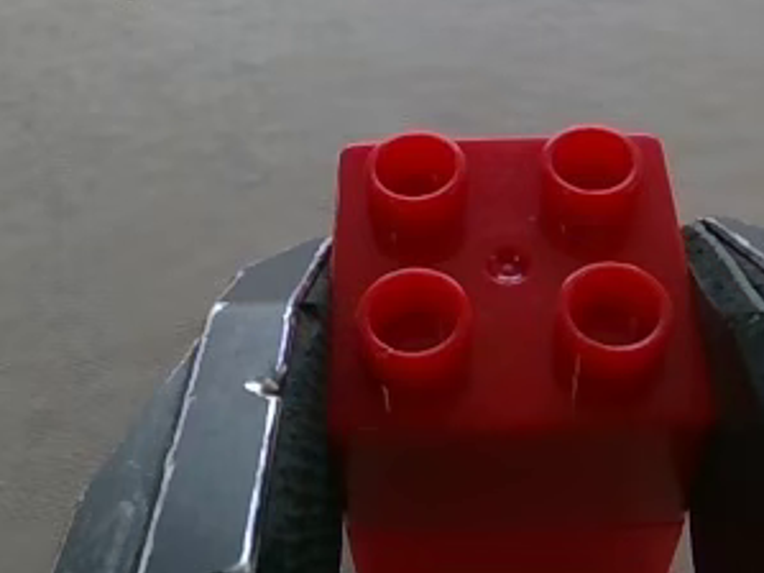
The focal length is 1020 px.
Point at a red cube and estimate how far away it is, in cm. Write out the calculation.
Pixel: (509, 359)
Opposite edges: (327, 371), (705, 360)
Span in the image = √((705 − 327)² + (371 − 360)²) = 378 px
Real span ≈ 2.9 cm
Depth = focal length × real span ÷ span in the image = 1020 × 2.9 ÷ 378 = 7.8 cm
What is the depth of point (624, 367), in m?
0.075
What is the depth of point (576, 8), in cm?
16.6
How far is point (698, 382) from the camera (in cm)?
7.7
